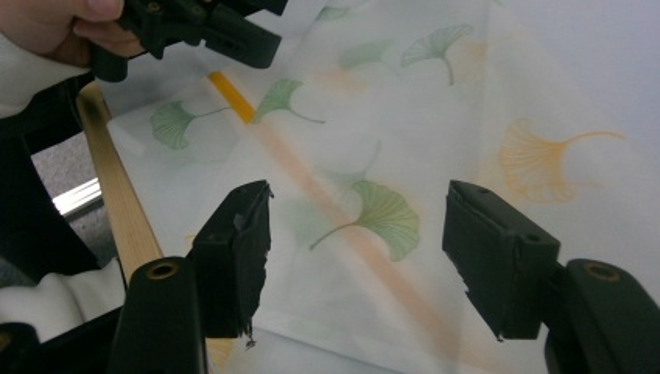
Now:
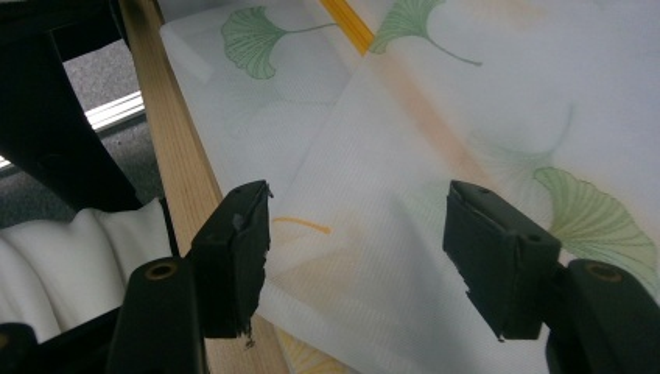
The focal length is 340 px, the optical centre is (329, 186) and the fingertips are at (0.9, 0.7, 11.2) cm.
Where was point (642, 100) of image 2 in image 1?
[421, 133]
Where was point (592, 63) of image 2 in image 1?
[394, 113]
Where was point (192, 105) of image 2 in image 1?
[131, 172]
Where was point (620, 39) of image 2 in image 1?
[411, 97]
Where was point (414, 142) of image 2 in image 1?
[279, 176]
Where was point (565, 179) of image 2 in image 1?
[371, 187]
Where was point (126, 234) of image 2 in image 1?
[88, 288]
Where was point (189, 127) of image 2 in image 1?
[131, 190]
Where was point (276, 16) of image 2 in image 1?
[189, 106]
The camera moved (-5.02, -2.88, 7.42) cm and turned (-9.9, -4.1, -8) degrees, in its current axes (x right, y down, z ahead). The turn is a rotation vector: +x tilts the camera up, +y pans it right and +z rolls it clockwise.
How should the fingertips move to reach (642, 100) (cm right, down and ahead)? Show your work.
Same point in image 1: (421, 133)
Lens distortion: small
Without the rotation = (421, 133) rotated by (9.9, 4.1, 8) degrees = (463, 85)
Parallax in x = 463 - 642 = -179 px
Pixels from centre = 463 - 329 = 134 px
Depth = (focal length · move right - pixels from centre · move ahead) / parallax = (340 · (-5.02) - 134 · 7.42) / (-179) = (-1706.8 - 994.28) / (-179) = -2701.08 / (-179) = 15.1 cm
Right of the camera = (x - centre x) · depth / focal length = (642 - 329) · 15.1 / 340 = 13.9 cm
Down from the camera = (y - centre y) · depth / focal length = (100 - 186) · 15.1 / 340 = -3.8 cm
Offset = (right, down, depth) - fingertips = (13.9, -3.8, 15.1) - (0.9, 0.7, 11.2) = (13.0, -4.5, 3.9) cm
Between the fingers? no
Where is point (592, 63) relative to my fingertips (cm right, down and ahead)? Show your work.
Same point in image 1: (394, 113)
Lens distortion: small
Without the rotation = (394, 113) rotated by (9.9, 4.1, 8) degrees = (438, 59)
Parallax in x = 438 - 592 = -154 px
Pixels from centre = 438 - 329 = 109 px
Depth = (focal length · move right - pixels from centre · move ahead) / parallax = (340 · (-5.02) - 109 · 7.42) / (-154) = (-1706.8 - 808.78) / (-154) = -2515.58 / (-154) = 16.3 cm
Right of the camera = (x - centre x) · depth / focal length = (592 - 329) · 16.3 / 340 = 12.6 cm
Down from the camera = (y - centre y) · depth / focal length = (63 - 186) · 16.3 / 340 = -5.9 cm
Offset = (right, down, depth) - fingertips = (12.6, -5.9, 16.3) - (0.9, 0.7, 11.2) = (11.7, -6.6, 5.1) cm
Between the fingers? no
